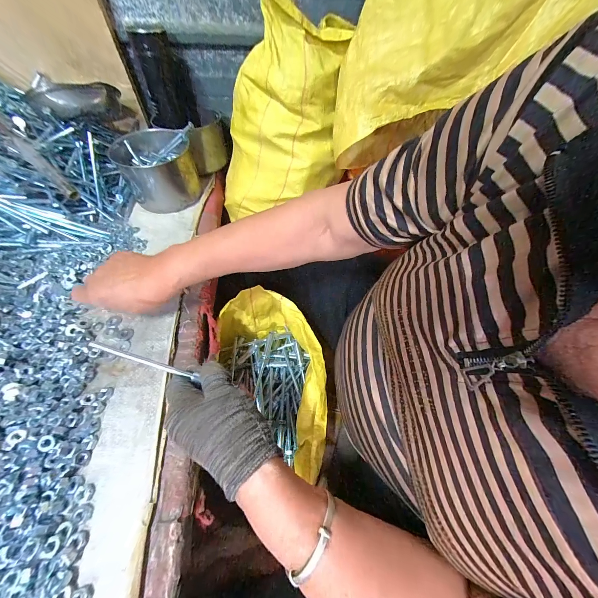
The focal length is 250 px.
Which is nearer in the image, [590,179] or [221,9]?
[590,179]

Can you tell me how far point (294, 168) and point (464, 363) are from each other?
42.0 centimetres

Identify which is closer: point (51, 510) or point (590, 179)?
point (590, 179)

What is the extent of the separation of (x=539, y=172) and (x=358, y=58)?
0.300m

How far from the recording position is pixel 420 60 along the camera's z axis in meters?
0.291

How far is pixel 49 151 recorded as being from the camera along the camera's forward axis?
16.58 inches

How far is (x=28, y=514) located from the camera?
0.217 m

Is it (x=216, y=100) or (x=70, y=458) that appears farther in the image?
(x=216, y=100)

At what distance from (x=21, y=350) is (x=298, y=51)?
0.548 m

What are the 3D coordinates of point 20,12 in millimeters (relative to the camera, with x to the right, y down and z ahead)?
(-404, -416, 366)

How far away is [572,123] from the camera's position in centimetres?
13.7

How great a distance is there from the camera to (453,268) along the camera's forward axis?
0.200 meters

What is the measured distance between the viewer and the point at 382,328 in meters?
0.266

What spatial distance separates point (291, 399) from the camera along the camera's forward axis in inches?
17.66

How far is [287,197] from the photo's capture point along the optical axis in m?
0.497

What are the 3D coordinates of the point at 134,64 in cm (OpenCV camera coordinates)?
(-28.4, -40.6, 43.7)

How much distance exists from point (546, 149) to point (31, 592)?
18.65 inches

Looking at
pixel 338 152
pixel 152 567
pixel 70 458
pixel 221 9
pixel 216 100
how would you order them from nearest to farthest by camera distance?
pixel 152 567 → pixel 70 458 → pixel 338 152 → pixel 221 9 → pixel 216 100

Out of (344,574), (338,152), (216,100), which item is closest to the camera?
(344,574)

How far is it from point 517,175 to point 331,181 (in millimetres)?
379

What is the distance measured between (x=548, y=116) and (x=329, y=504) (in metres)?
0.303

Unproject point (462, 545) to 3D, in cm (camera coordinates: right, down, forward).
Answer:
(11.0, 16.6, 17.0)

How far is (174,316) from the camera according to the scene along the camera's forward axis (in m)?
0.352
